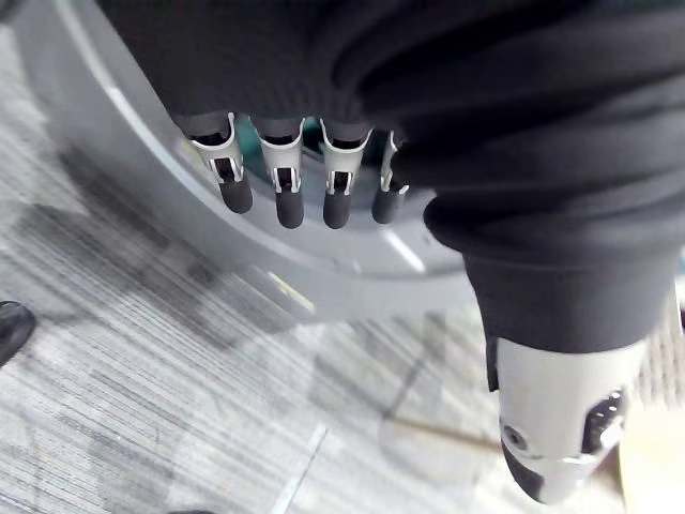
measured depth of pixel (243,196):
6 in
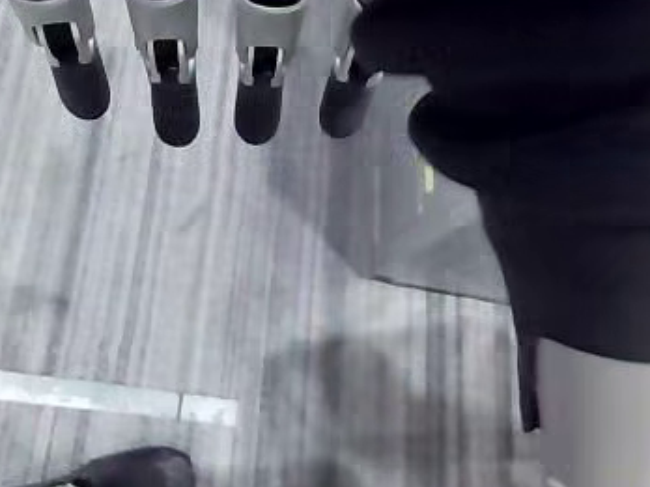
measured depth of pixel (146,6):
5 in
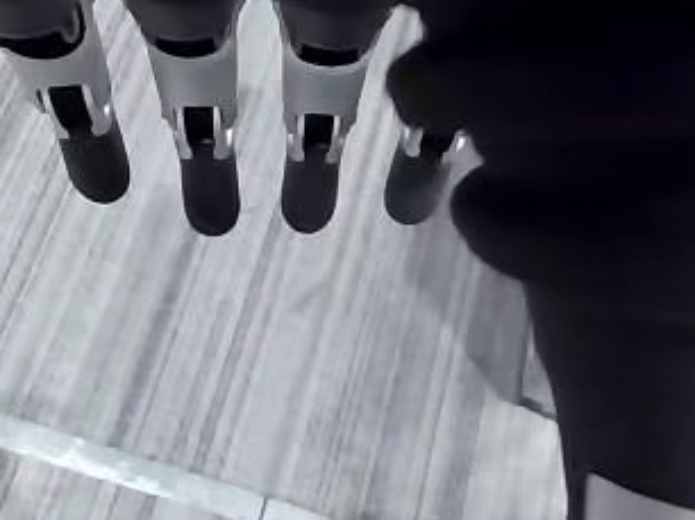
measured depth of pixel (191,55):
5 in
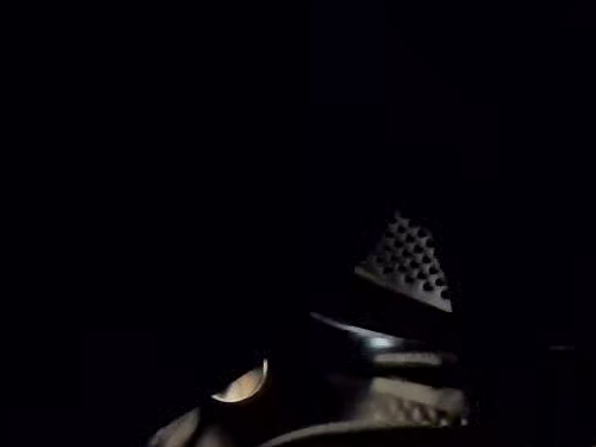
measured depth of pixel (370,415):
6 in
